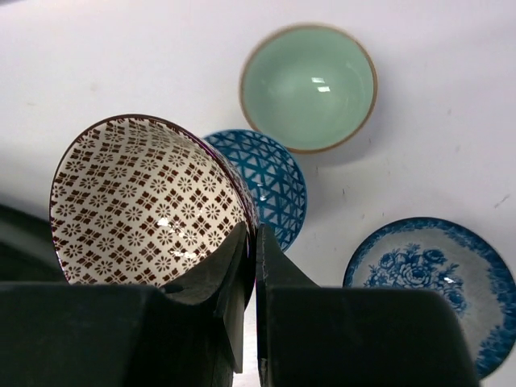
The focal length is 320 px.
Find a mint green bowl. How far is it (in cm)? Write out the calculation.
Pixel: (309, 82)
Edges: (251, 53), (366, 119)
Size in the image = sqrt((366 - 251)^2 + (119 - 53)^2) = 133 px
True size ≈ 11.8 cm
Depth = focal length * true size / size in the image = 320 * 11.8 / 133 = 28.4 cm
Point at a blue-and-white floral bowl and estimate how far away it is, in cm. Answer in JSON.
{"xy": [414, 253], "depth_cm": 27.0}
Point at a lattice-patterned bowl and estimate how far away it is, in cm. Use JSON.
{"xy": [146, 201], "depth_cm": 17.6}
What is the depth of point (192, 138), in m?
0.13
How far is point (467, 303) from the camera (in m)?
0.25
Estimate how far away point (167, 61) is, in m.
0.37
